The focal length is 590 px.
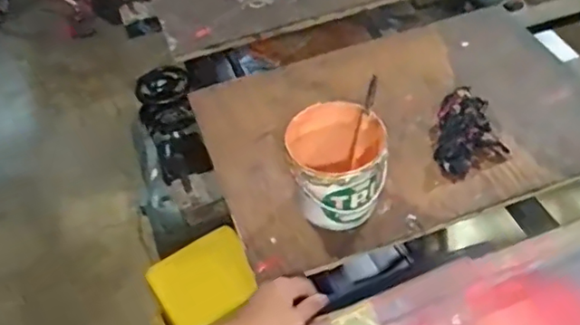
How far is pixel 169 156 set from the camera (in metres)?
1.926

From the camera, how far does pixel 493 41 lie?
106.3cm

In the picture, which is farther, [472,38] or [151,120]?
[151,120]

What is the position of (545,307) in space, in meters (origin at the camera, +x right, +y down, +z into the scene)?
(0.294, 0.167, 0.675)

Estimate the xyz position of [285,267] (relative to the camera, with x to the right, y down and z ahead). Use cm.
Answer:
(-0.5, 13.3, 74.5)

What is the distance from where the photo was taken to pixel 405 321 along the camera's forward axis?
0.644 metres

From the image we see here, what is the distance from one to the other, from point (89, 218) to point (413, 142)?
56.06 inches

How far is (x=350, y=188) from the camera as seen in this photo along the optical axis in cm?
72.1

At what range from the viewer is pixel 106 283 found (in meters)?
1.934

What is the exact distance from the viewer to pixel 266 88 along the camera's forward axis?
1004 mm

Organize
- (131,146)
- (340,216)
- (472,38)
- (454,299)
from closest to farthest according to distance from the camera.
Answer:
(454,299) < (340,216) < (472,38) < (131,146)

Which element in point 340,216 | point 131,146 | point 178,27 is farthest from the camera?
point 131,146

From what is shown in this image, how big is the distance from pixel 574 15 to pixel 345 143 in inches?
29.63

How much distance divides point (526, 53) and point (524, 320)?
1.792ft

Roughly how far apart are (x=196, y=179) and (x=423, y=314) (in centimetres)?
41.2

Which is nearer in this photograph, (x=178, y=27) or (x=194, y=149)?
(x=178, y=27)

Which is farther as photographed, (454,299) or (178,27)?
(178,27)

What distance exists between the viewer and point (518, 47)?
1.046 meters

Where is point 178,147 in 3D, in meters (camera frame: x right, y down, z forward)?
(-0.362, -0.050, 1.915)

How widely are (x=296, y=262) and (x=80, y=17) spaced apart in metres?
2.289

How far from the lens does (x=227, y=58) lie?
2229mm

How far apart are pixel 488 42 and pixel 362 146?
0.435 m

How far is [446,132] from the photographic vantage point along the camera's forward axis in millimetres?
862
